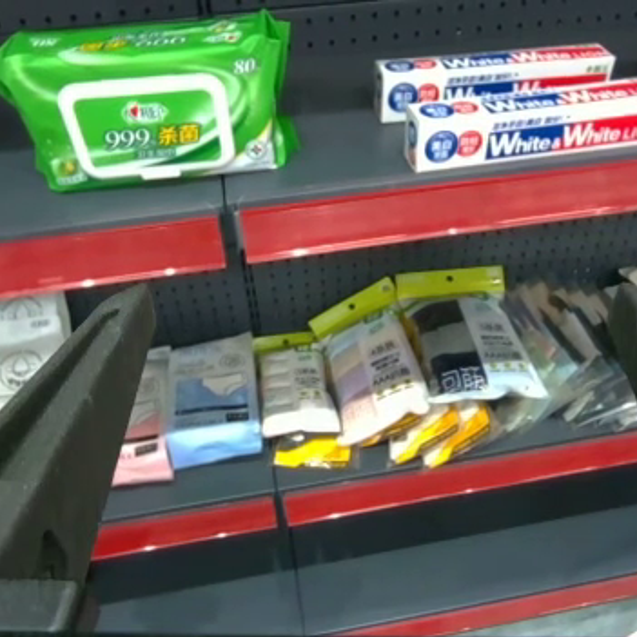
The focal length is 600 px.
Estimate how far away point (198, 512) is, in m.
0.72
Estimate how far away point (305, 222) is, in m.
0.44
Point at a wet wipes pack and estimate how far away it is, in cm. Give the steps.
Position in the image: (146, 100)
Endpoints: (19, 113), (277, 92)
Apparent span = sqrt((277 - 19)^2 + (113 - 92)^2) = 259 px
True span: about 18.2 cm
Distance = focal length * true span / apparent span = 600 * 18.2 / 259 = 42.2 cm
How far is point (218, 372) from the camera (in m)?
0.80
